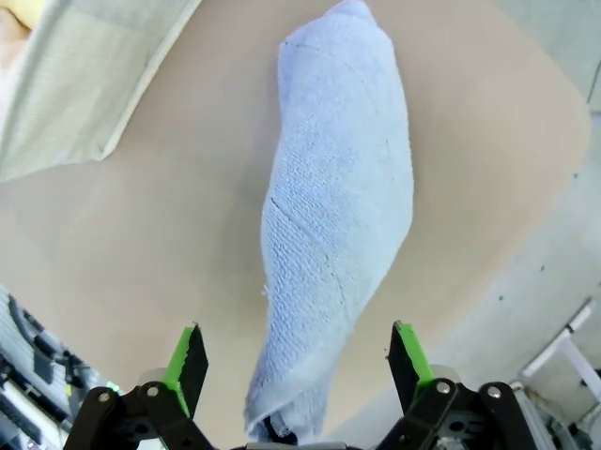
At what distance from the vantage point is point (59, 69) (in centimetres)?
14.8

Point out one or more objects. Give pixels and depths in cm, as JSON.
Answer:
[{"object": "light blue cone-folded towel", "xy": [339, 243], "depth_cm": 14.3}]

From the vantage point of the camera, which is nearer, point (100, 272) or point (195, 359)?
point (195, 359)

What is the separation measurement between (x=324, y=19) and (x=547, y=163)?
222mm

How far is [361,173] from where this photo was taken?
0.532 feet

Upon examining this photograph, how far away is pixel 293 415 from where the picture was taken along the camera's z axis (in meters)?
0.107

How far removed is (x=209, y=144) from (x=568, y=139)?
31.7cm

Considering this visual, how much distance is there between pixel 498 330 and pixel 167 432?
1612 mm

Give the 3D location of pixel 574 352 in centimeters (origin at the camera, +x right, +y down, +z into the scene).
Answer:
(129.1, 57.2, 116.4)

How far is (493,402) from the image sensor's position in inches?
3.27

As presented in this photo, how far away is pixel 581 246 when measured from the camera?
3.794 feet

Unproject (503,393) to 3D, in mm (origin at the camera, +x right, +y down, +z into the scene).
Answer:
(64, 51, 86)

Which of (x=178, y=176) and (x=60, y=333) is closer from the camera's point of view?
(x=178, y=176)

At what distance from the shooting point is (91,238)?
310 mm

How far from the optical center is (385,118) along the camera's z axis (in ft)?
0.601

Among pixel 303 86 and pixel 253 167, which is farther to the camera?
pixel 253 167

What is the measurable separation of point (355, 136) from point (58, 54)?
0.176 metres

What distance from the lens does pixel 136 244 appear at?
0.305 m
